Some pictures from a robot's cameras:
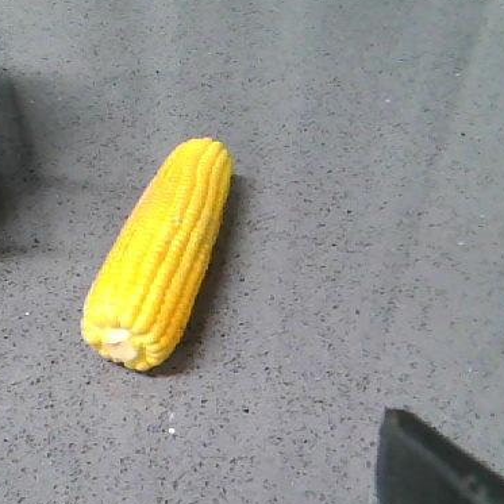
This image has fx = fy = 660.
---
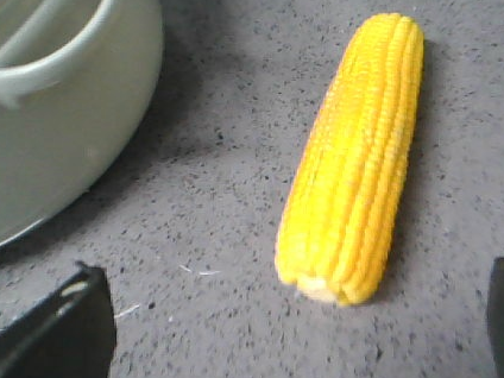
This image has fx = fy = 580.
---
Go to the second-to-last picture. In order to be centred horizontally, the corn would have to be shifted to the right.
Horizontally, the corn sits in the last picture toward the right.
